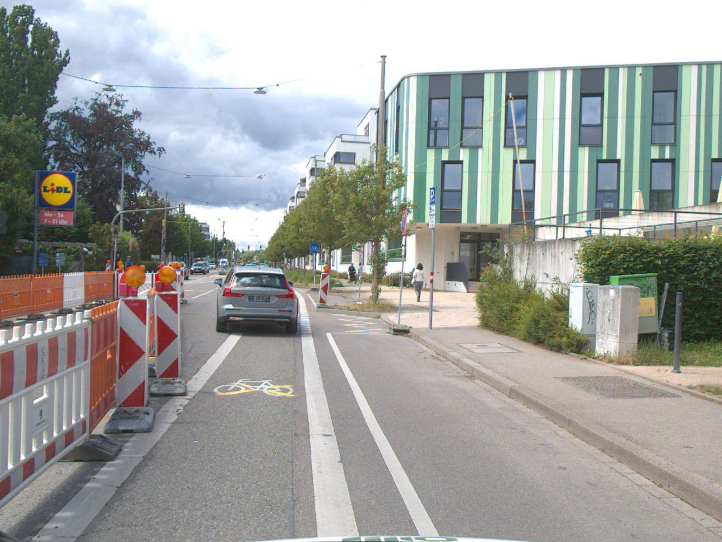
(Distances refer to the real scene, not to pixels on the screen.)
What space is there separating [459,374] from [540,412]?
298 cm

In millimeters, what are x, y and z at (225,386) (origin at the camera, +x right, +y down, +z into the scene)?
(-1775, 1438, 9551)

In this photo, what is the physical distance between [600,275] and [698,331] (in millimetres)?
2011

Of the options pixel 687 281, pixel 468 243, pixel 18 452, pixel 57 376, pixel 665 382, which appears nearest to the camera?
pixel 18 452

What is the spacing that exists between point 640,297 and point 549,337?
5.99 ft

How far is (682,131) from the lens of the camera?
3626 centimetres

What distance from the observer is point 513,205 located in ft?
127

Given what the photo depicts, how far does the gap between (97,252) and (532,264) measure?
47617 millimetres

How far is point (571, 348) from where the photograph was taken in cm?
1282

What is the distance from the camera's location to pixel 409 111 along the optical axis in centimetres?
4009

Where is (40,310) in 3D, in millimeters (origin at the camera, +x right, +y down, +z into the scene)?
(-8592, 1014, 19535)

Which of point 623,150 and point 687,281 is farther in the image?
point 623,150

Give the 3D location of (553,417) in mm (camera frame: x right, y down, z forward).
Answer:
(2097, 1514, 7928)

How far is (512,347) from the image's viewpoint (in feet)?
45.5

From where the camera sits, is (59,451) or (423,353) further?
(423,353)

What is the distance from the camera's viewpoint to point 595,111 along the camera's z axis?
41.9 metres

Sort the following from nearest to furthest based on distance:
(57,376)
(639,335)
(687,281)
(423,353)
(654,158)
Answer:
1. (57,376)
2. (639,335)
3. (687,281)
4. (423,353)
5. (654,158)

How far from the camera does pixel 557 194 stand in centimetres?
3784

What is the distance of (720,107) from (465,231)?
590 inches

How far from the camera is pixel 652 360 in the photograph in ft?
37.0

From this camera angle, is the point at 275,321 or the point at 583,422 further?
the point at 275,321

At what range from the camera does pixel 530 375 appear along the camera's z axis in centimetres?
1024

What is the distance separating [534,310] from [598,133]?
2617 centimetres
